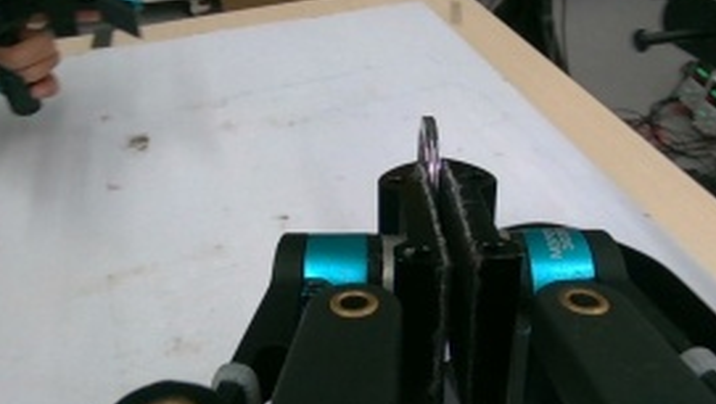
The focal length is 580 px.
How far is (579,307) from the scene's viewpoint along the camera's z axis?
6.8cm

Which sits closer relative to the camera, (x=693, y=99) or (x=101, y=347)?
(x=101, y=347)

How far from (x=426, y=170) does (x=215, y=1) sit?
2122 millimetres

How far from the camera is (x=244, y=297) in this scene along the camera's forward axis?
1.187ft

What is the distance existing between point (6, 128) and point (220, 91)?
7.17 inches

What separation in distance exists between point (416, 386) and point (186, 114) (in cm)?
46.2

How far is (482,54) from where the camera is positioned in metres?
0.619

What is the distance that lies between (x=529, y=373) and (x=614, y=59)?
2065 millimetres

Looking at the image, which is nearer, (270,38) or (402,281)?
(402,281)

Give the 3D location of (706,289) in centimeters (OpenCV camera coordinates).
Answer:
(22.4, 5.6, 36.2)

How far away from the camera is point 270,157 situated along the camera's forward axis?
0.462 metres

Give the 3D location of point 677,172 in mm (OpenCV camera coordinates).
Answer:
(268, -25, 473)

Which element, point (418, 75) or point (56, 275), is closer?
point (56, 275)

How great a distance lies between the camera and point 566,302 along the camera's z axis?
0.068m

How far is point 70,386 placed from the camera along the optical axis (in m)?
0.318

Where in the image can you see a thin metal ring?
[426, 143]

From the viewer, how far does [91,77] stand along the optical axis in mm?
555

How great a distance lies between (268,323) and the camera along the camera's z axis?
0.078 meters
